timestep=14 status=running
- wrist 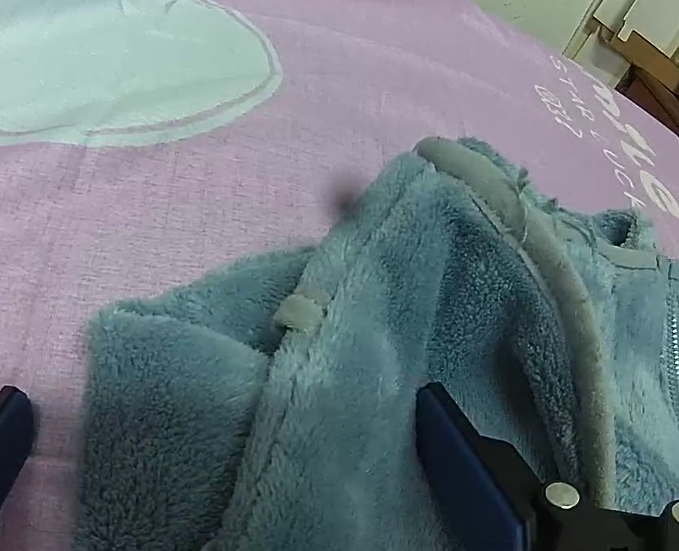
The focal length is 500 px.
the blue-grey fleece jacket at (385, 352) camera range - 101 mm
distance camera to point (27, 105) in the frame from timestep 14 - 158 mm
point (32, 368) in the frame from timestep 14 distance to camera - 111 mm
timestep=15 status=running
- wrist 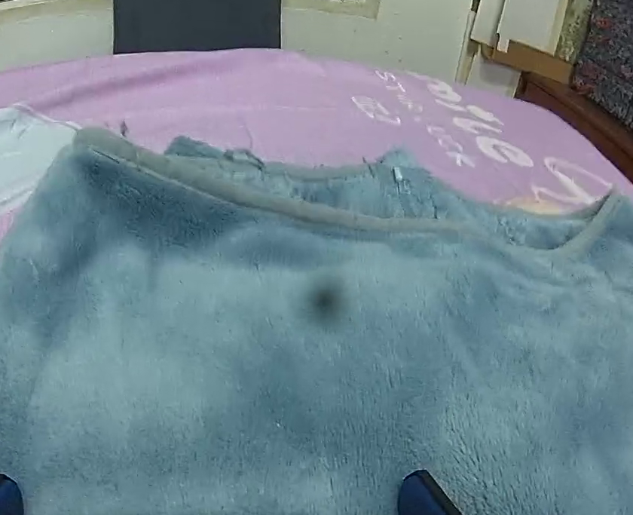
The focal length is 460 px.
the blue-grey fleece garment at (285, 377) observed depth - 124 mm
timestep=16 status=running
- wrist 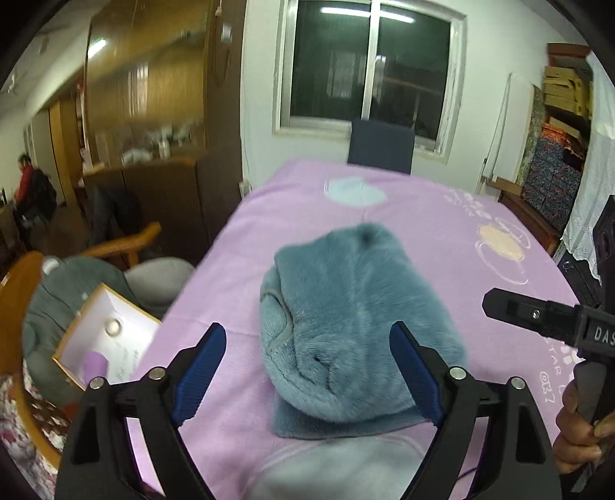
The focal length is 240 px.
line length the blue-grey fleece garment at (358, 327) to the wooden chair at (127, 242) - 626 mm
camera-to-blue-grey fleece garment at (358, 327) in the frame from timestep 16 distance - 179 mm
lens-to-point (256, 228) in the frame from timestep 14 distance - 170 mm
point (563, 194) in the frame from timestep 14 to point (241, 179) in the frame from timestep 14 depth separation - 105 mm
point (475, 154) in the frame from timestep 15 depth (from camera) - 393 mm
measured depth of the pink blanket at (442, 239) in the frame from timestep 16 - 452 mm
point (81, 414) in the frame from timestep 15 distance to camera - 104 mm
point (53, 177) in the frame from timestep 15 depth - 148 mm
